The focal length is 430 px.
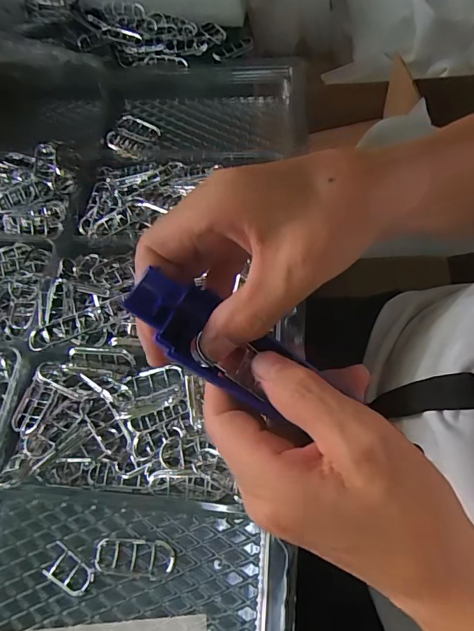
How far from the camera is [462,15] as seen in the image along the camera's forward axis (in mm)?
926

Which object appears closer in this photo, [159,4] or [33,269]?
[33,269]

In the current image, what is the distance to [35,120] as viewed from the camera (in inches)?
19.88

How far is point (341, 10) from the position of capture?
3.444 ft

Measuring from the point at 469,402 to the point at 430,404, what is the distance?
26mm

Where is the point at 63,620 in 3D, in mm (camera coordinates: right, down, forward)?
(-112, 197, 276)

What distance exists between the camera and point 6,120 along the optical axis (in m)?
0.50

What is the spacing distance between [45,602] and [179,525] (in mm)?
97

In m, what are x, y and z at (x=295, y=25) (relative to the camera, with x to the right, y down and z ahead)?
(0.156, -0.778, 1.147)

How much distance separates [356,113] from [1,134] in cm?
78.7

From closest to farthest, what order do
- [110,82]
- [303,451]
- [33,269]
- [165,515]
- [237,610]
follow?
[303,451] → [237,610] → [165,515] → [33,269] → [110,82]

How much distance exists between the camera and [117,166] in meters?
0.43

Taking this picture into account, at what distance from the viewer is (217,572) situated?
0.922 ft

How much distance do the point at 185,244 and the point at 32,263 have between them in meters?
0.24

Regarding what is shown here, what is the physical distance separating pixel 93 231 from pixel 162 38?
0.29 meters

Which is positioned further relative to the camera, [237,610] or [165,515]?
[165,515]

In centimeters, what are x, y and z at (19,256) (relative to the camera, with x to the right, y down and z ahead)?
(-19.6, -5.3, 38.5)

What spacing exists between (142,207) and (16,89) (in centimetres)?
24.7

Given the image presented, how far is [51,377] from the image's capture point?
0.34 metres

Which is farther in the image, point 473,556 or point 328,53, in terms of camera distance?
point 328,53

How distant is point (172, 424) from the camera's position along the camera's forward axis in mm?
315

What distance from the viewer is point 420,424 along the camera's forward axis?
1.047ft

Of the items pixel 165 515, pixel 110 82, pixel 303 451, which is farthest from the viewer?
pixel 110 82
